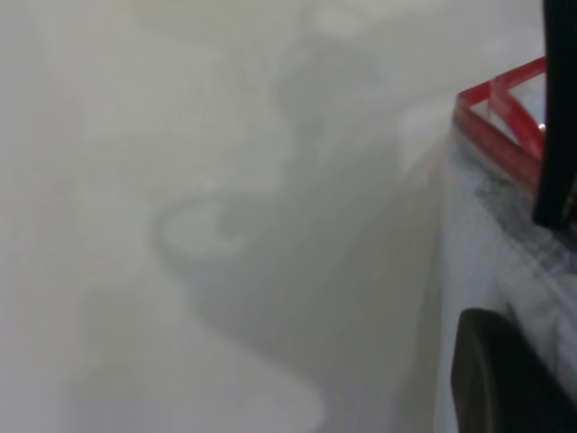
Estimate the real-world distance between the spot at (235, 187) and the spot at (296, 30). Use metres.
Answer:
0.140 meters
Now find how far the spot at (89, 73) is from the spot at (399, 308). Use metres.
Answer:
0.238 meters
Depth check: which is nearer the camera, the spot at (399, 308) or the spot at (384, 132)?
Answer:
The spot at (399, 308)
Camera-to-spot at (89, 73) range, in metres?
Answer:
0.350 meters
